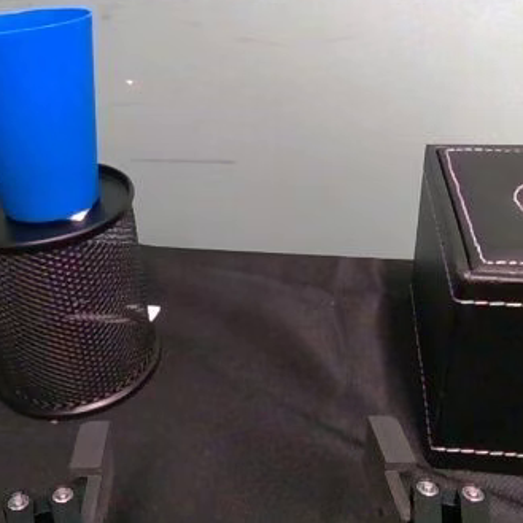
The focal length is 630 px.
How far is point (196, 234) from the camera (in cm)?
75.2
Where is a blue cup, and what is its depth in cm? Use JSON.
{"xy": [23, 65], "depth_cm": 23.3}
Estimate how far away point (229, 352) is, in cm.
33.1
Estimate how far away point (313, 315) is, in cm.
35.3
